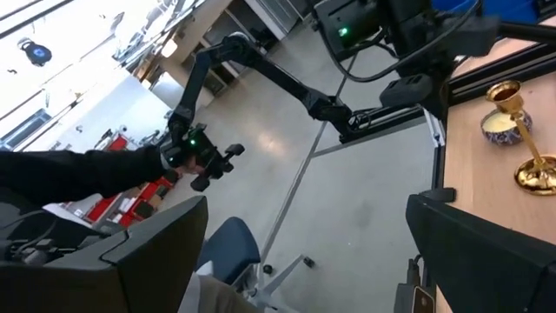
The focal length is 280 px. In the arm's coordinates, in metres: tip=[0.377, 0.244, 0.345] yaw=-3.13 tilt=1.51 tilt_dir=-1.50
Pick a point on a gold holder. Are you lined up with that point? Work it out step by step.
Gold holder: at (535, 172)
Going straight down, the gripper lands: below the picture
Gap right in the picture: about 0.163 m
Gap up in the picture: about 0.242 m
Picture right, in the arm's axes = (cos(yaw), sin(yaw)) = (cos(-3.13), sin(-3.13)) = (-1.000, -0.012)
Picture up, in the arm's axes = (-sin(yaw), cos(yaw)) = (0.012, -1.000)
Move = gap right * picture right + gap up * picture up = 0.163 * (-1.000, -0.012) + 0.242 * (0.012, -1.000) = (-0.160, -0.244) m
New position = tip + move = (0.377, 0.244) + (-0.160, -0.244) = (0.217, 0.000) m
Length of the move = sqrt((-0.160)^2 + (-0.244)^2) = 0.292 m
Lined up (within 0.02 m)? 0.292 >= 0.02, so no
